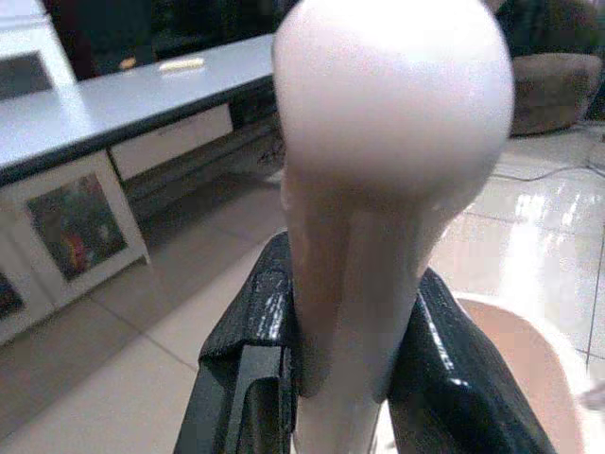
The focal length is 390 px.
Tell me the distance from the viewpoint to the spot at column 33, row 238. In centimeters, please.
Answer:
112.2 cm.
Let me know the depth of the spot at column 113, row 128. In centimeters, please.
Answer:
61.5 cm.
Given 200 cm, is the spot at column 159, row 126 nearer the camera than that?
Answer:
Yes.
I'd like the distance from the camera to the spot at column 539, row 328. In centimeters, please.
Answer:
39.3 cm.
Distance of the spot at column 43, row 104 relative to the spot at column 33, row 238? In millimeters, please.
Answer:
443 mm.
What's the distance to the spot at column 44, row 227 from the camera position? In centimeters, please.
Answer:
113.5 cm.
